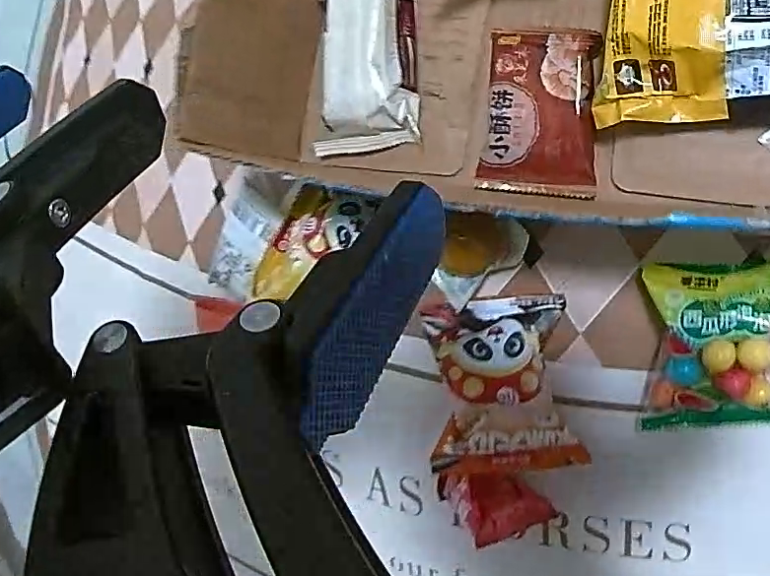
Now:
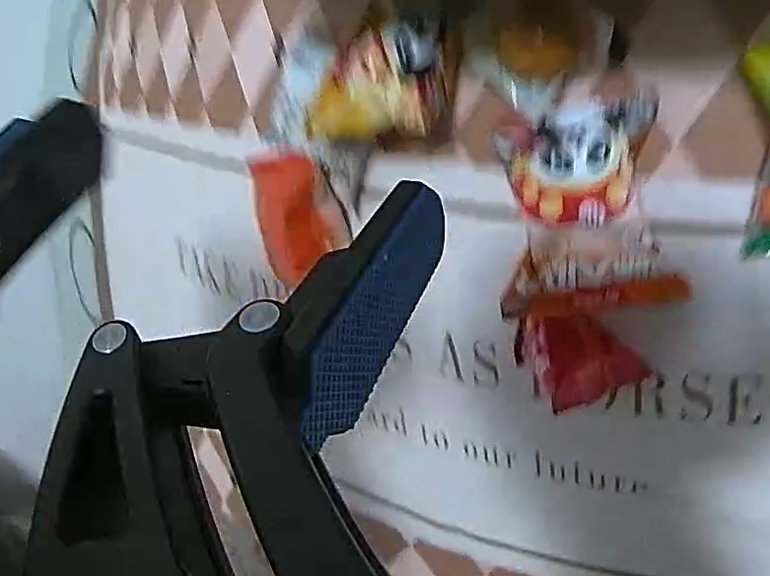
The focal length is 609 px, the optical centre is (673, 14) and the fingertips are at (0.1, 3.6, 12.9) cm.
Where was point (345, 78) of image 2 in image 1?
[287, 251]
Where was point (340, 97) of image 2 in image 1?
[283, 266]
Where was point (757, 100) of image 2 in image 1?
[651, 308]
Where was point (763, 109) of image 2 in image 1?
[656, 317]
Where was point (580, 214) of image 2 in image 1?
[498, 396]
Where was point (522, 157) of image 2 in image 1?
[447, 342]
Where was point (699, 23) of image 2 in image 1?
[603, 234]
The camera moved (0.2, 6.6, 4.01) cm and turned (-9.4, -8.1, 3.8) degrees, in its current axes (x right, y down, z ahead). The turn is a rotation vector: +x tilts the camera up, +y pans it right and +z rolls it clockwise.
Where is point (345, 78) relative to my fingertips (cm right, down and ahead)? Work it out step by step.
Match in image 1: (287, 251)
Lens distortion: too large to triangulate
Estimated depth ≈ 30.6 cm
Right of the camera ≈ -18.5 cm
Down from the camera ≈ 3.6 cm
Offset = (right, down, depth) - fingertips = (-18.5, 3.6, 30.6) - (0.1, 3.6, 12.9) = (-18.6, 0.0, 17.7) cm
If I closed now, would that point be between the fingertips? no
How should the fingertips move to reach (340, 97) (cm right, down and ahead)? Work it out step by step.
Match in image 1: (283, 266)
Lens distortion: too large to triangulate
Estimated depth ≈ 30.2 cm
Right of the camera ≈ -18.6 cm
Down from the camera ≈ 4.7 cm
Offset = (right, down, depth) - fingertips = (-18.6, 4.7, 30.2) - (0.1, 3.6, 12.9) = (-18.7, 1.1, 17.3) cm
If I closed now, would that point be between the fingertips? no
